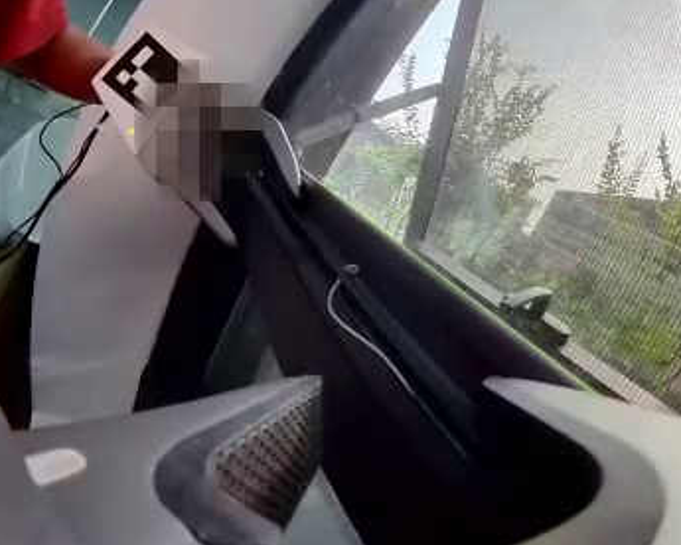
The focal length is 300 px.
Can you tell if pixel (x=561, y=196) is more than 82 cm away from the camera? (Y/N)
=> N
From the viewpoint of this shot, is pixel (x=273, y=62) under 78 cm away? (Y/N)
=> Y
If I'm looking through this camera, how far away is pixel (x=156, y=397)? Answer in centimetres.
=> approximately 63.2 cm
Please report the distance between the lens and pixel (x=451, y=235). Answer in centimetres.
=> approximately 57.8 cm
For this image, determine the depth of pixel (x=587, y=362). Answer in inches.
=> approximately 12.8 in
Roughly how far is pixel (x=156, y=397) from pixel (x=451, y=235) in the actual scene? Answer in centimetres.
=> approximately 73.4 cm
